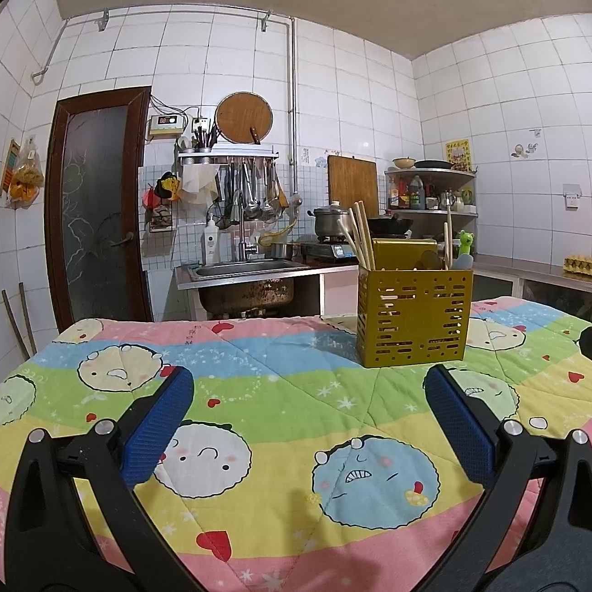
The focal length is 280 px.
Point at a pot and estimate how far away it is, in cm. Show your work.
Pixel: (326, 216)
Endpoints: (326, 206), (337, 237)
Span in the image = √((337 - 326)² + (237 - 206)²) = 33 px
Actual span ≈ 17.8 cm
Distance from the camera = focal length · actual span / span in the image = 280 · 17.8 / 33 = 151.0 cm
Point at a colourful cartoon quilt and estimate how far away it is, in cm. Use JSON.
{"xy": [306, 471], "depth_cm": 18.7}
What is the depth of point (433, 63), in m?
1.81
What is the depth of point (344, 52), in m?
1.69
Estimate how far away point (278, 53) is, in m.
1.47
